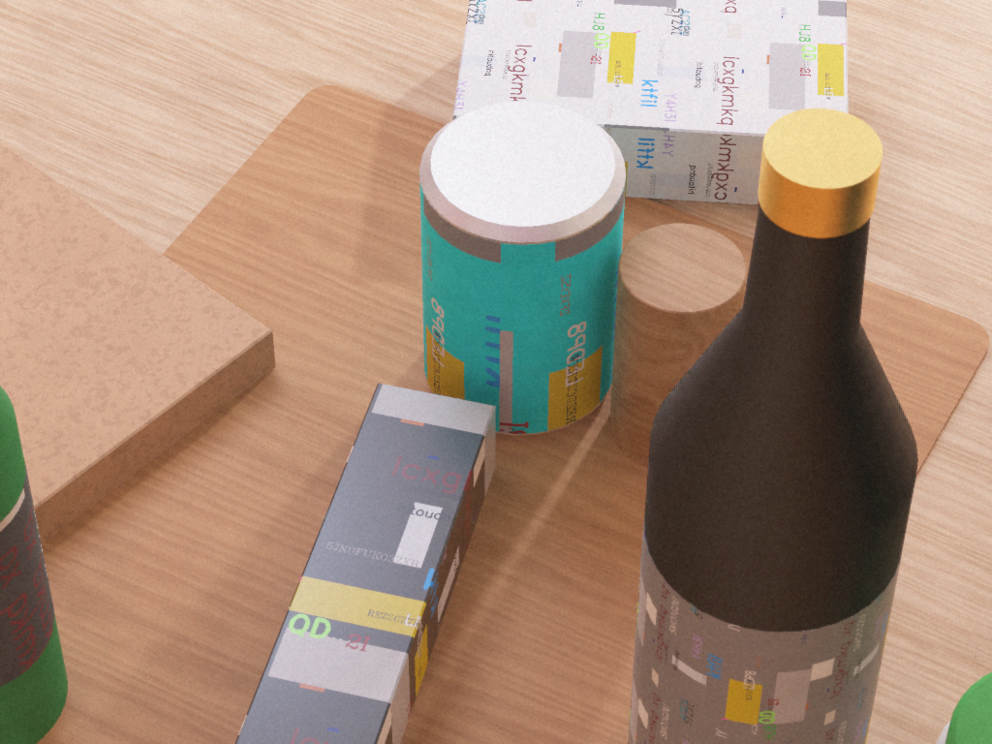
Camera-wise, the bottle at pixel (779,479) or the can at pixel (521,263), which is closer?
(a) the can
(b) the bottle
(b)

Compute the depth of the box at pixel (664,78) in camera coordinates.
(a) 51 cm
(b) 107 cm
(b)

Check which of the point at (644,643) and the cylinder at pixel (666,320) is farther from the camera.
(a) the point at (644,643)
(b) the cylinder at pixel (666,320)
(b)

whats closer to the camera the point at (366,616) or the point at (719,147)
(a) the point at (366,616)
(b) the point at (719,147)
(a)

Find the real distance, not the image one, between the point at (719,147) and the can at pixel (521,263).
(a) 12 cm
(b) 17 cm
(b)

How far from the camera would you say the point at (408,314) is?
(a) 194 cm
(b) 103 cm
(b)

